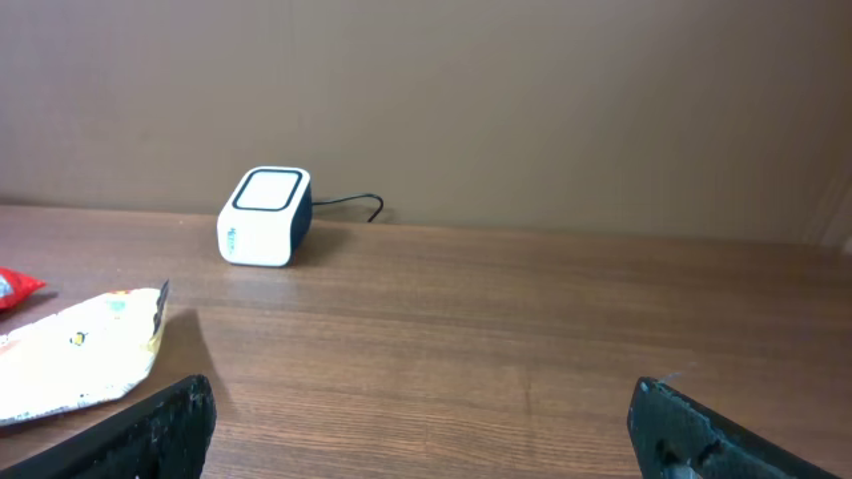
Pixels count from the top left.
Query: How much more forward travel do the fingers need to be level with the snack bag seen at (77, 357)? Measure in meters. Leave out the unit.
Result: 0.172
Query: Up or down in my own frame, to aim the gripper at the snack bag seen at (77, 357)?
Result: down
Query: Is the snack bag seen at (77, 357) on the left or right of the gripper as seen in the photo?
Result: left
